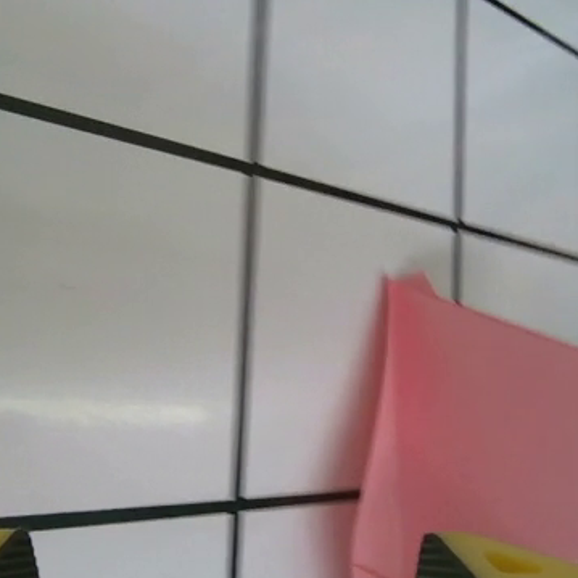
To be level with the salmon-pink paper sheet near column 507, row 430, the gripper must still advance 11.5 cm.
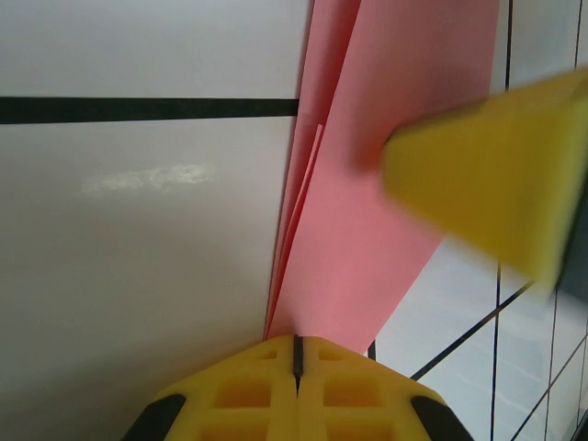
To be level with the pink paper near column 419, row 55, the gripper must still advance 5.8 cm.
